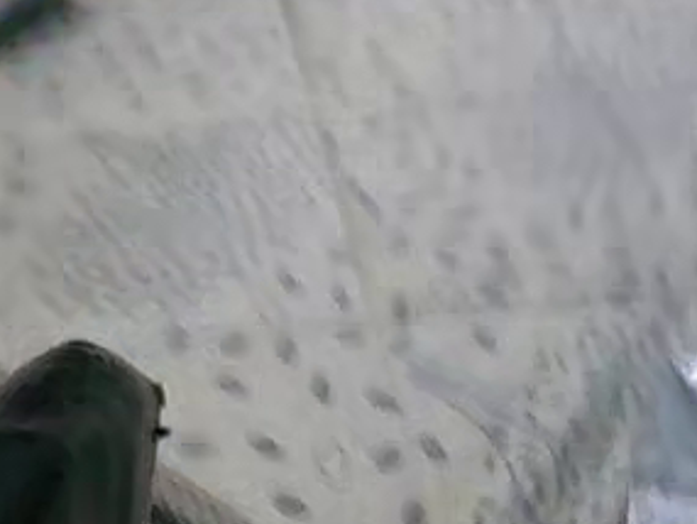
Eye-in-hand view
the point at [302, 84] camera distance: 349 mm
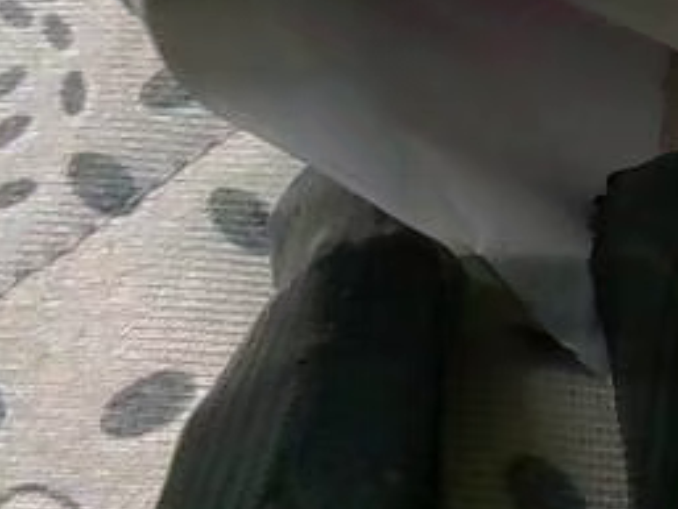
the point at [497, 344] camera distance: 101 mm
